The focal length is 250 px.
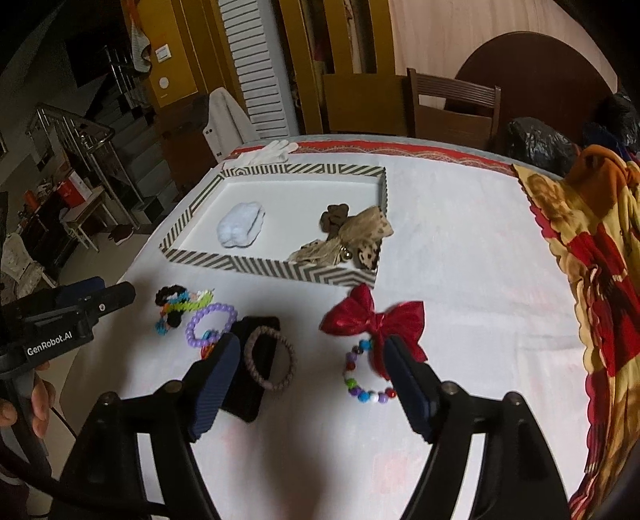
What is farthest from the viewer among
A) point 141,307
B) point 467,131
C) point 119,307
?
point 467,131

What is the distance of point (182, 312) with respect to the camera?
11.62 inches

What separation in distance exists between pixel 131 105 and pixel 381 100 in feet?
11.75

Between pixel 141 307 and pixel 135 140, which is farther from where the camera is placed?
pixel 135 140

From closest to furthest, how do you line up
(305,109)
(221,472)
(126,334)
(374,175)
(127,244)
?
(221,472), (126,334), (374,175), (305,109), (127,244)

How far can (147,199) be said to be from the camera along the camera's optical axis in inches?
74.93

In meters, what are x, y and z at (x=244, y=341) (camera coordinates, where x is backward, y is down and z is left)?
(-0.225, 0.066, 0.062)

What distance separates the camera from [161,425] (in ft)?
0.18

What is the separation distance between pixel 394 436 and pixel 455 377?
8.5 centimetres

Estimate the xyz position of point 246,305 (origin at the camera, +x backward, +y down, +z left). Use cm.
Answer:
(-29.2, 3.8, 7.7)

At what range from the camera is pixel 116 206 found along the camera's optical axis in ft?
5.94

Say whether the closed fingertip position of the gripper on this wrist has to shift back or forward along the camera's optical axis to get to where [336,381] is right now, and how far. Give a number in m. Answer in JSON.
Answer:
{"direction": "forward", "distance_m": 0.092}

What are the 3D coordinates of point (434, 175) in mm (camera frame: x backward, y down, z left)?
(-409, -193, -246)

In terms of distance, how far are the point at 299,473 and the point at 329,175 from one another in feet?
1.44

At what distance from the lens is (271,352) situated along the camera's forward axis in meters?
0.23

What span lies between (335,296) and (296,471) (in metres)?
0.20

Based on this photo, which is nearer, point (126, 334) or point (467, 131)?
point (126, 334)

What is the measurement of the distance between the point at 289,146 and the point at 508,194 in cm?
51.0

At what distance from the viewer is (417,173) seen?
41.9cm

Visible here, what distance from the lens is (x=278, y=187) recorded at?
1.437 ft

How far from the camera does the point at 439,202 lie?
35.9 centimetres

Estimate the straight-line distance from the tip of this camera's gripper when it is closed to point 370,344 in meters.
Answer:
0.13

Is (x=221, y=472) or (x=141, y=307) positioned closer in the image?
(x=221, y=472)

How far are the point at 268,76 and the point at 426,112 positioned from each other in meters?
0.69

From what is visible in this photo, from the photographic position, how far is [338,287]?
0.945 feet

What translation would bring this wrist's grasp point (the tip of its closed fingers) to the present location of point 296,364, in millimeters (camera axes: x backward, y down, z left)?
(-109, 56, 14)

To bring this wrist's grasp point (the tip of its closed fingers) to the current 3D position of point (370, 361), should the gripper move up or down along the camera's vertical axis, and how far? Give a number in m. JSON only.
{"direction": "down", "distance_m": 0.050}
